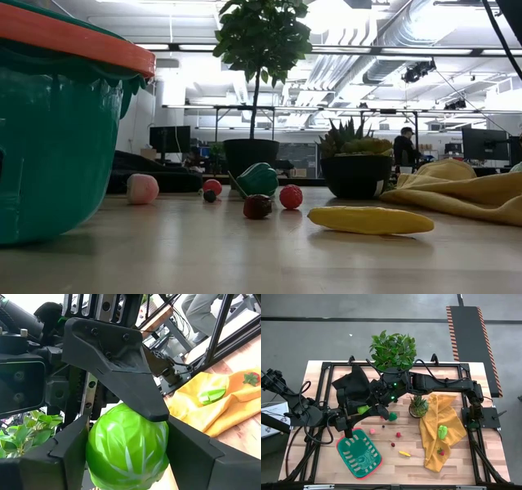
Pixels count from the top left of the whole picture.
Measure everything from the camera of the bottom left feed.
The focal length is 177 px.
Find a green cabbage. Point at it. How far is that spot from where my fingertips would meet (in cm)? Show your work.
Where the fingertips would meet: at (128, 424), depth: about 11.0 cm
Green cabbage: at (127, 444), depth: about 8.0 cm
Forward = object depth - fingertip depth = 8.0 - 11.0 = -3.0 cm
Right of the fingertips: about -0.3 cm
Down from the fingertips: about 0.4 cm
Straight-line distance = sqrt(forward^2 + right^2 + down^2) = sqrt((-3.0)^2 + (-0.3)^2 + 0.4^2) = 3.0 cm
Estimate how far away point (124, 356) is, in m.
0.13
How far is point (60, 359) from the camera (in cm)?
13.7
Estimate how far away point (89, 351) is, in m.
0.11
